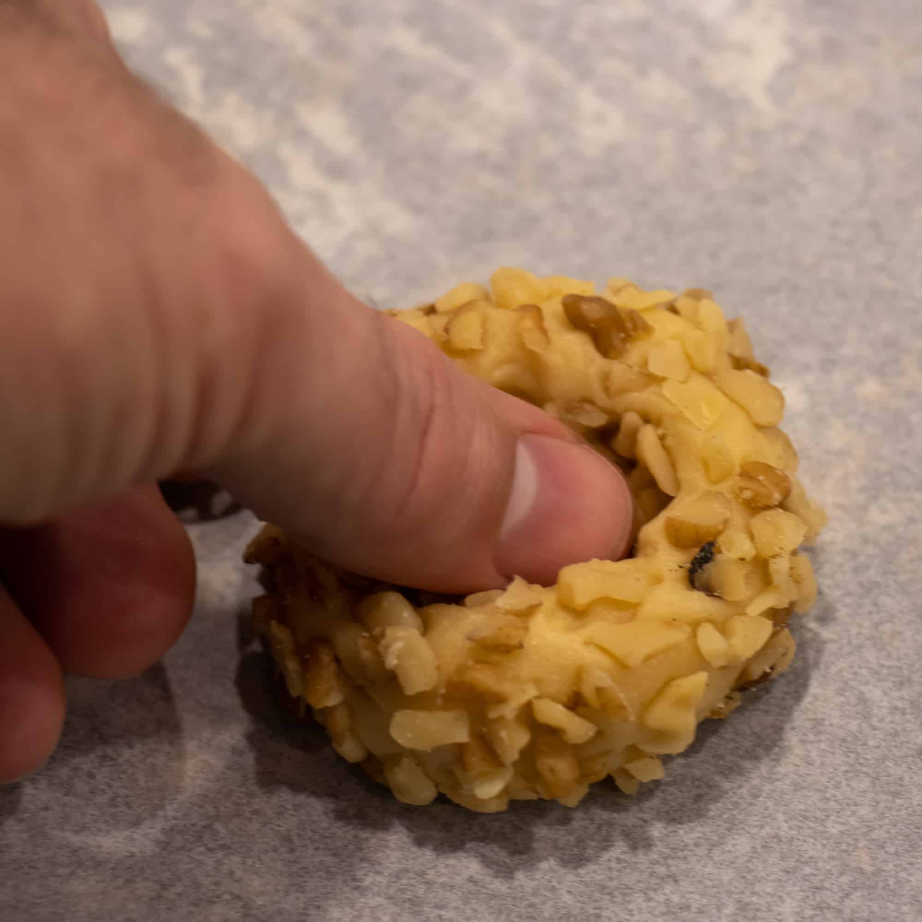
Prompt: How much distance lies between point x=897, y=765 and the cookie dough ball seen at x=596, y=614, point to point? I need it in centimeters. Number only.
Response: 4.4

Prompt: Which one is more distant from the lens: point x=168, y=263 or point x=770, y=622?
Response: point x=770, y=622

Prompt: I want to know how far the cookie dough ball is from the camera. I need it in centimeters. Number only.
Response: 16.6

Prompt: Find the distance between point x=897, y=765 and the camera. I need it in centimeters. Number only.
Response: 18.2

